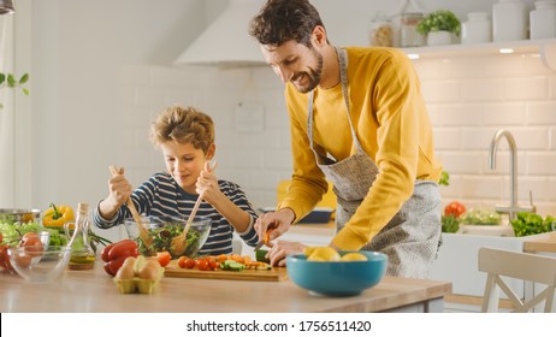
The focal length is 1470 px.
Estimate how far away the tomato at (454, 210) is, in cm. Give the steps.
Opposite edges: (443, 209), (466, 209)
True size ~ 10.4 cm
Apparent size = 466 - 443 = 23 px
Distance from the camera = focal length * true size / apparent size = 1470 * 10.4 / 23 = 664.7 cm
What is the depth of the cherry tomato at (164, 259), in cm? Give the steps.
Opposite edges: (164, 251), (164, 267)
True size ~ 4.2 cm
Apparent size = 267 - 251 = 16 px
Distance from the camera = focal length * true size / apparent size = 1470 * 4.2 / 16 = 385.9 cm
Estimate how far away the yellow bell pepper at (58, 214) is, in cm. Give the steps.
Opposite edges: (41, 217), (74, 216)
True size ~ 10.8 cm
Apparent size = sqrt((74 - 41)**2 + (217 - 216)**2) = 33 px
Distance from the camera = focal length * true size / apparent size = 1470 * 10.8 / 33 = 481.1 cm
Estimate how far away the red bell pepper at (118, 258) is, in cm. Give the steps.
Opposite edges: (104, 268), (135, 241)
True size ~ 10.7 cm
Apparent size = sqrt((135 - 104)**2 + (268 - 241)**2) = 41 px
Distance from the camera = focal length * true size / apparent size = 1470 * 10.7 / 41 = 383.6 cm
